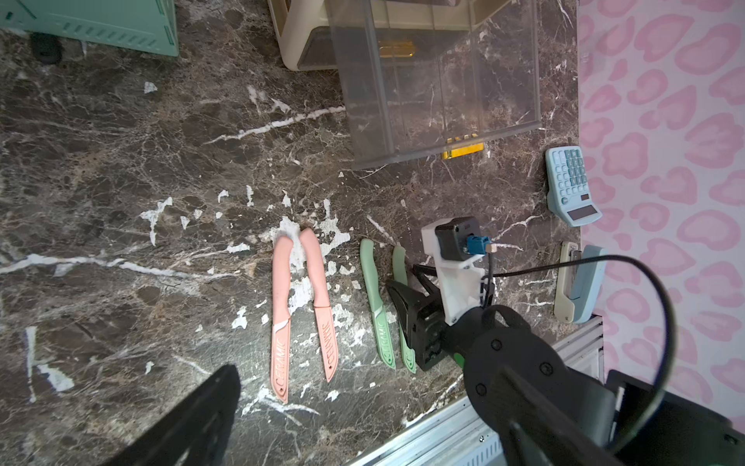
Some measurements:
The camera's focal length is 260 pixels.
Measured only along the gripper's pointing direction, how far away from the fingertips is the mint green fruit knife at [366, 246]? Approximately 21.7 centimeters.
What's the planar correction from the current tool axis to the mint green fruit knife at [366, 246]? 0.3 centimeters right, 7.2 centimeters down.
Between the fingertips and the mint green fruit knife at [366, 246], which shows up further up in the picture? The mint green fruit knife at [366, 246].
